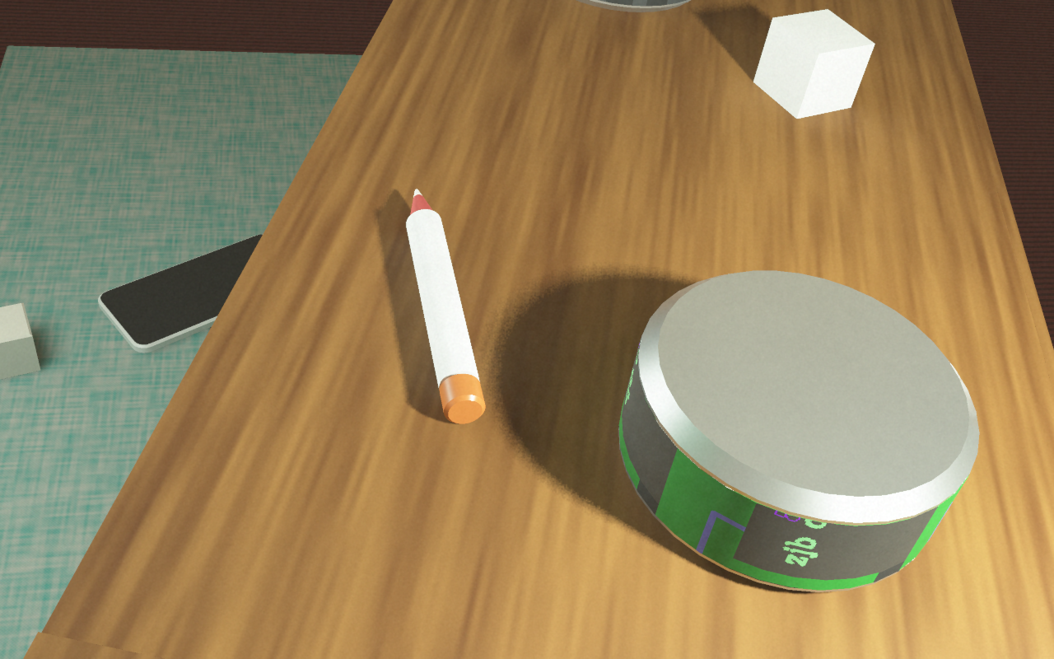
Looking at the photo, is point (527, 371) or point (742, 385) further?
point (527, 371)

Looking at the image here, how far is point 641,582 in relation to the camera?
0.262 m

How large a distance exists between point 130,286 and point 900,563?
733mm

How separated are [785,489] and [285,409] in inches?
5.05

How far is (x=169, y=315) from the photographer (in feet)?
2.798

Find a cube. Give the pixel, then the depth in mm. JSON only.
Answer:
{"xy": [813, 63], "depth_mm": 414}

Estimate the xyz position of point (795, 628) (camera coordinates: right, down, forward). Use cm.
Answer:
(6.3, 7.0, 25.8)

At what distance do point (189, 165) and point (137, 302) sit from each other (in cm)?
19.9

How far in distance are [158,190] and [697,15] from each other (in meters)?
0.635

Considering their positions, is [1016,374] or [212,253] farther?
[212,253]

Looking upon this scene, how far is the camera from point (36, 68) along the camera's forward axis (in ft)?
3.582

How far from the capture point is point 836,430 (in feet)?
0.845

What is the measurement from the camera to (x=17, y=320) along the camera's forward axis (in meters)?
0.789

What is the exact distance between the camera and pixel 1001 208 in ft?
1.315

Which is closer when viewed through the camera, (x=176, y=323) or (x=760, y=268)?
(x=760, y=268)

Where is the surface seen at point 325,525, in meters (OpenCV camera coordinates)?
(-0.048, 0.047, 0.262)

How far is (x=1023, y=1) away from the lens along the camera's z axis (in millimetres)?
3882

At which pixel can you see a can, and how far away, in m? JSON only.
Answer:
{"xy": [795, 430], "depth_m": 0.256}

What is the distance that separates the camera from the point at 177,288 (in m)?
0.876
